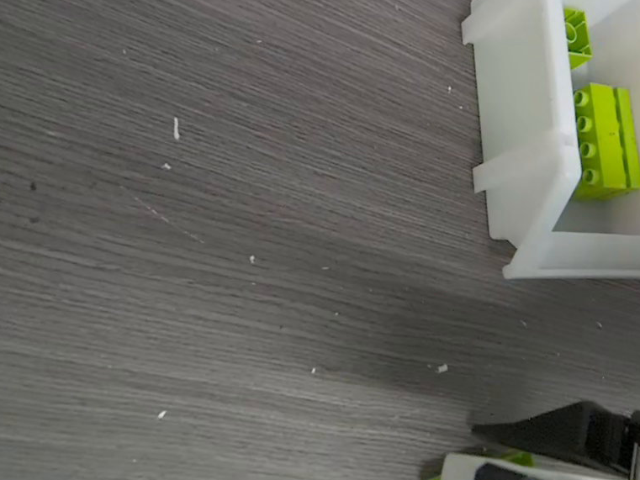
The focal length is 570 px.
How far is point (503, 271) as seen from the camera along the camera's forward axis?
0.296 m

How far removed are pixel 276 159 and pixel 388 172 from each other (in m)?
0.063

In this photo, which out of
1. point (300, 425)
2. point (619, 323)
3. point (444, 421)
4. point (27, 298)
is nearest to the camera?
point (27, 298)

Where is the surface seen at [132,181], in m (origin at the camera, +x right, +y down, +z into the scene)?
(-0.082, -0.025, 0.265)

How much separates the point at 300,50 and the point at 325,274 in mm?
114

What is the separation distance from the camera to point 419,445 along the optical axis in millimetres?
290

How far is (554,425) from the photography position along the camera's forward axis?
0.245m

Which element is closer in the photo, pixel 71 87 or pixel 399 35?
pixel 71 87

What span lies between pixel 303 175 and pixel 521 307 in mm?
150

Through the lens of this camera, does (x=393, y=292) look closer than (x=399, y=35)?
Yes

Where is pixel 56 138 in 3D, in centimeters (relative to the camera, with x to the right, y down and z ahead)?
(-11.1, -4.2, 25.7)

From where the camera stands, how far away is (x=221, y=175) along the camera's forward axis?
0.914 ft

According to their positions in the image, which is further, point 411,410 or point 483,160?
point 483,160

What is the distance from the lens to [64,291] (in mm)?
249

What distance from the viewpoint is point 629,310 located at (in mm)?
357

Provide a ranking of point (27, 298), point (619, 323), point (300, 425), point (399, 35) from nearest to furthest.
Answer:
point (27, 298) → point (300, 425) → point (399, 35) → point (619, 323)

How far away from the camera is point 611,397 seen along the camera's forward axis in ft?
1.112

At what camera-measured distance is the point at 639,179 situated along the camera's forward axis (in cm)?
33.4

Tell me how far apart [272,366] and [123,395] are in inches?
2.52

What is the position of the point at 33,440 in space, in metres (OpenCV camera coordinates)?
(-0.108, 0.072, 0.237)

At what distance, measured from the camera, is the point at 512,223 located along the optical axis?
299 mm

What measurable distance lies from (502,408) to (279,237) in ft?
0.504

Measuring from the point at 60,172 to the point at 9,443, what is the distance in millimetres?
102
